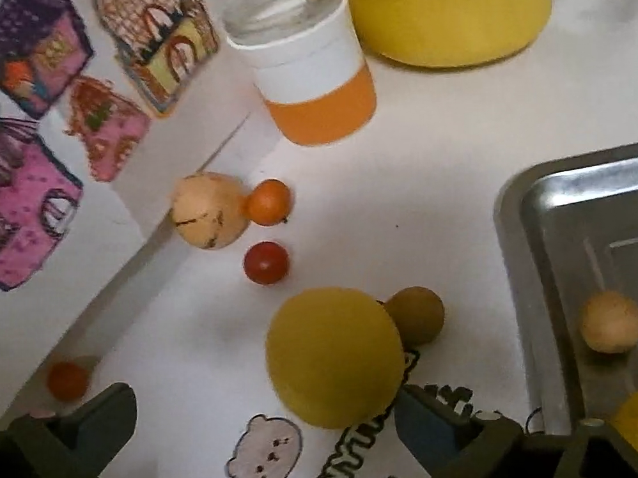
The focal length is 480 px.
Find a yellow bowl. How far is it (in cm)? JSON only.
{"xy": [477, 14], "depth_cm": 26.0}
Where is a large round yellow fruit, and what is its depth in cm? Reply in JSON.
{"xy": [335, 357], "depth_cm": 17.7}
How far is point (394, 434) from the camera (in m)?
0.194
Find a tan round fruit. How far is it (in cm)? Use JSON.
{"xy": [609, 320], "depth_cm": 15.7}
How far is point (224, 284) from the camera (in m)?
0.290
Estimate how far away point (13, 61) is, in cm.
19.7
